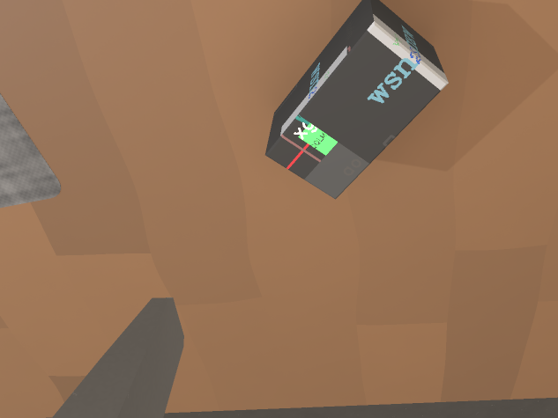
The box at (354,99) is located 11.5 cm from the end effector's fingertips.
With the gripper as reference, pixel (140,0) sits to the left.
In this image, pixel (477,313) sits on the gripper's right.
